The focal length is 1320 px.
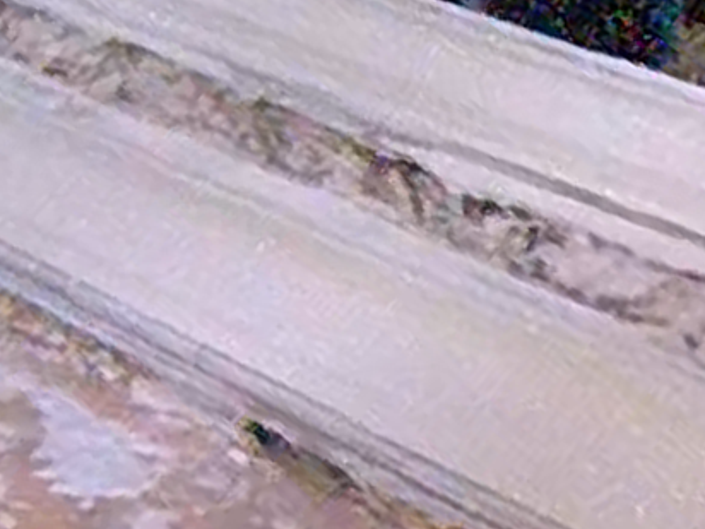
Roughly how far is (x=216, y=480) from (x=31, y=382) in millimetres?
90

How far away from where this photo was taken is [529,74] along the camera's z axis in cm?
72.1

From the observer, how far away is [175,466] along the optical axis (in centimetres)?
51.3

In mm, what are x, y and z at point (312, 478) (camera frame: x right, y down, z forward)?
(-16, 81, 511)

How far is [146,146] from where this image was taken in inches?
23.69

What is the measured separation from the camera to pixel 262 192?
0.59 m

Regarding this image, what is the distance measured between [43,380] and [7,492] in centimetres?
5.9

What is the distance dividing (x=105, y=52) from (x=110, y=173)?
0.431 feet

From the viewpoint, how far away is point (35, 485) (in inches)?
19.46

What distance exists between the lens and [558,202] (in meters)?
0.61

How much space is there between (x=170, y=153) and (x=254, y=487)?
172mm

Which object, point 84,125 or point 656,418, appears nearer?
point 656,418

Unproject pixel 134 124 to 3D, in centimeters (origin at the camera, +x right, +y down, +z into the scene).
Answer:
(-10.3, -6.6, 61.1)

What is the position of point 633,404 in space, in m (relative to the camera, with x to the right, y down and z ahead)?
(0.107, 0.053, 0.523)

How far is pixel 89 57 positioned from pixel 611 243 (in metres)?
0.30

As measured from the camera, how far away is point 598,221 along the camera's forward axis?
23.69 inches

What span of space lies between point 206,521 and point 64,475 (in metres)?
0.06

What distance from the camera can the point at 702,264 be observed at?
0.58 m

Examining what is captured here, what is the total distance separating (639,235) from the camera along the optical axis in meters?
0.59
